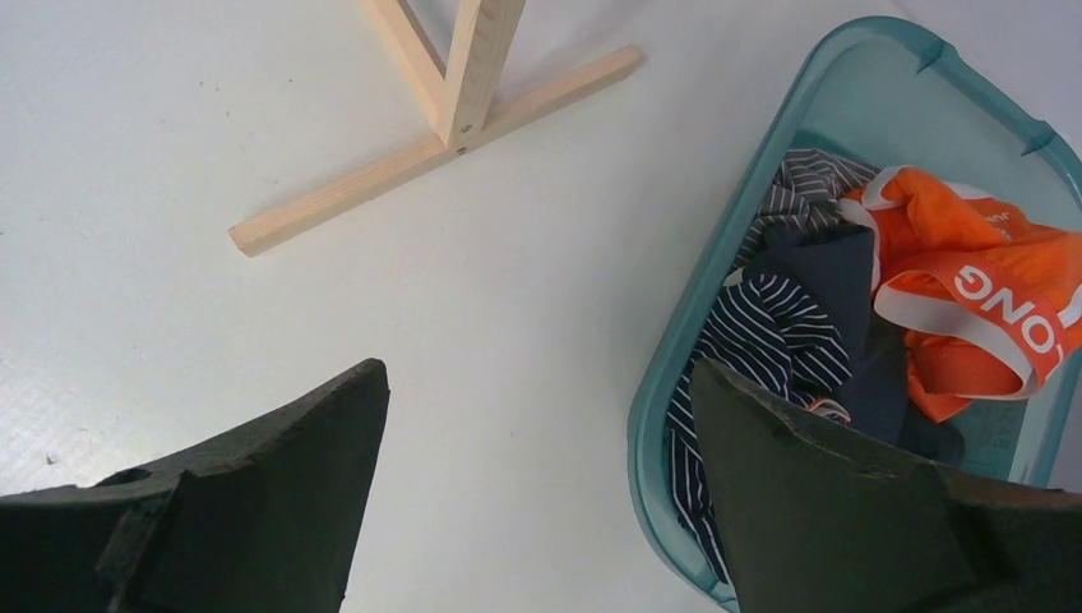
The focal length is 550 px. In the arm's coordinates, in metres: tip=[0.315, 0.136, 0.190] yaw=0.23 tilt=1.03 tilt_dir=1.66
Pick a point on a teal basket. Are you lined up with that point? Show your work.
Teal basket: at (888, 102)
Spot straight below the gripper: (474, 372)
Error right in the picture ≈ 0.278 m
Error up in the picture ≈ 0.182 m
Picture right, in the arm's axes = (cos(yaw), sin(yaw)) = (cos(0.23), sin(0.23)) = (0.974, 0.228)
Picture up, in the arm's axes = (-sin(yaw), cos(yaw)) = (-0.228, 0.974)
Move = error right × picture right + error up × picture up = 0.278 × (0.974, 0.228) + 0.182 × (-0.228, 0.974) = (0.229, 0.241) m
Target = tip + move = (0.315, 0.136) + (0.229, 0.241) = (0.544, 0.377) m
Distance to move = √(0.229² + 0.241²) = 0.332 m
Lined up (within 0.02 m)? 0.332 ≥ 0.02, so no
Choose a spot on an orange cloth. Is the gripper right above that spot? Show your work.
Orange cloth: at (979, 271)
Spot straight below the gripper: (474, 372)
Error right in the picture ≈ 0.282 m
Error up in the picture ≈ 0.056 m
Picture right, in the arm's axes = (cos(yaw), sin(yaw)) = (cos(0.23), sin(0.23)) = (0.974, 0.228)
Picture up, in the arm's axes = (-sin(yaw), cos(yaw)) = (-0.228, 0.974)
Move = error right × picture right + error up × picture up = 0.282 × (0.974, 0.228) + 0.056 × (-0.228, 0.974) = (0.262, 0.119) m
Target = tip + move = (0.315, 0.136) + (0.262, 0.119) = (0.577, 0.255) m
Distance to move = √(0.262² + 0.119²) = 0.288 m
Lined up (within 0.02 m)? 0.288 ≥ 0.02, so no
